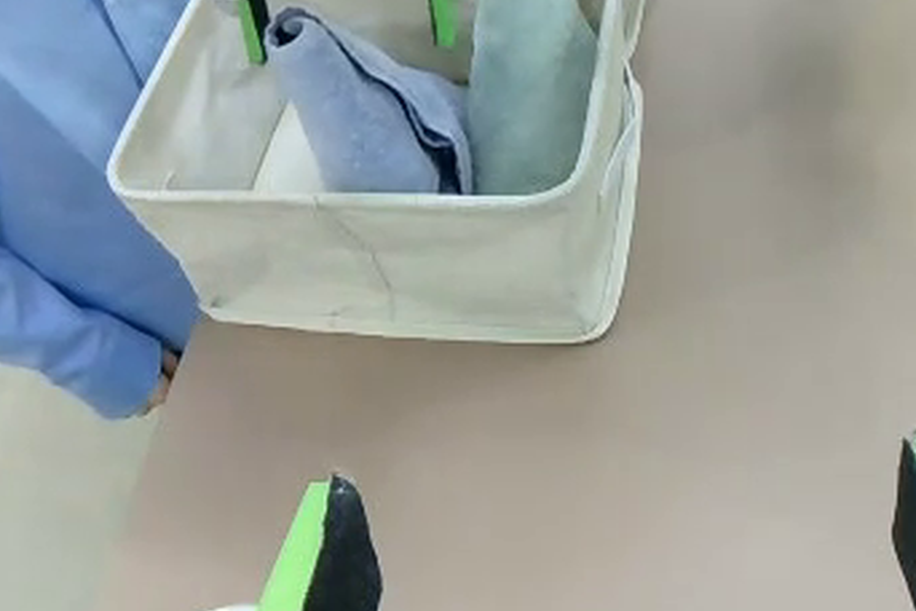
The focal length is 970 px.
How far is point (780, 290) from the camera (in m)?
0.572
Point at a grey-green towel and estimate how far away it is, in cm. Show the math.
Location: (537, 46)
Opposite edges: (477, 26), (591, 34)
Size in the image = √((591 - 477)² + (34 - 26)²) = 114 px
Real size ≈ 6.5 cm
Depth = focal length × real size / size in the image = 970 × 6.5 / 114 = 55.3 cm
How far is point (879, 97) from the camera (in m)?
0.651
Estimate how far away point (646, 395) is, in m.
0.546
